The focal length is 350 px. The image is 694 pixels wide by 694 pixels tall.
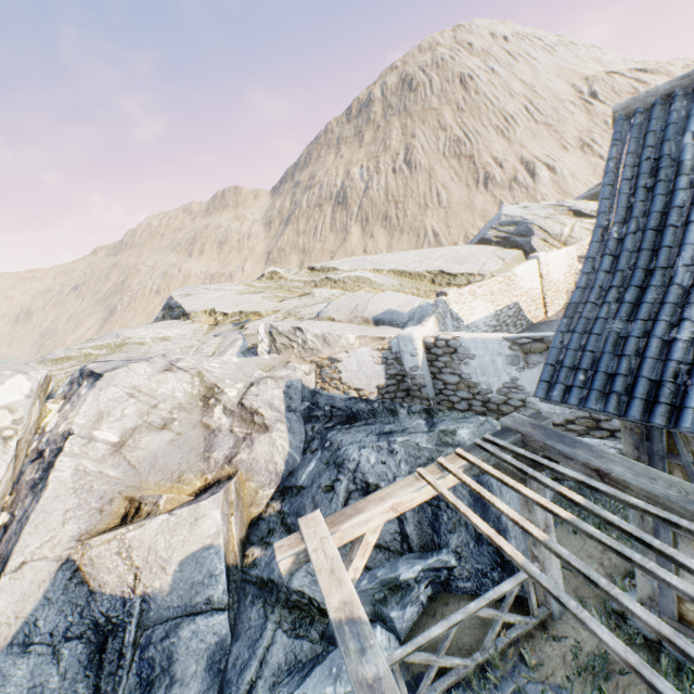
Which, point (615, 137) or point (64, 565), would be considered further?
point (64, 565)

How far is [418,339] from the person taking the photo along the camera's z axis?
9.34 m

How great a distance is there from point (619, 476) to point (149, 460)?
7.90m

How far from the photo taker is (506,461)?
373 centimetres

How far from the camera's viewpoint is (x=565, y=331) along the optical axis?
13.3 feet

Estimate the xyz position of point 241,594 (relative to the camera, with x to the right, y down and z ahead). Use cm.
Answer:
(-178, 417, 584)

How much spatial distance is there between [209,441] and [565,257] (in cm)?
1930

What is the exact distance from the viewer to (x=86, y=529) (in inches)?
242

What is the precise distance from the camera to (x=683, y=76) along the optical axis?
12.8 ft

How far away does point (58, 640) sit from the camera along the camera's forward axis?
5.20 m

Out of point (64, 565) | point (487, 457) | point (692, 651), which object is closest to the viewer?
point (692, 651)

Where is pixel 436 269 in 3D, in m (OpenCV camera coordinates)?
(5.15, -4.47, 19.98)

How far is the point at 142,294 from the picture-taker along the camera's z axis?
74.7 meters

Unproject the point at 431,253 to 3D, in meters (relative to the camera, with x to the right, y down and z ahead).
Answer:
(5.32, -5.94, 21.98)

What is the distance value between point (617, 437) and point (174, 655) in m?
8.73

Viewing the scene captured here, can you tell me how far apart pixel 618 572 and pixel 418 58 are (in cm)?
10035

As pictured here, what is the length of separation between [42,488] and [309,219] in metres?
68.7

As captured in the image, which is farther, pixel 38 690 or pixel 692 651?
pixel 38 690

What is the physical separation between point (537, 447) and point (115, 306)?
90209 mm

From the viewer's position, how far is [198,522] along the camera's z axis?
6.10m

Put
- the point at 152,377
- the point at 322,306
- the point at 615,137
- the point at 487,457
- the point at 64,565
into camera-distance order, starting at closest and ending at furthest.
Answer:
the point at 487,457 < the point at 615,137 < the point at 64,565 < the point at 152,377 < the point at 322,306

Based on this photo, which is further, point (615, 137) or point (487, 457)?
point (615, 137)

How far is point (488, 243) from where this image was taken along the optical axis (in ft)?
80.2
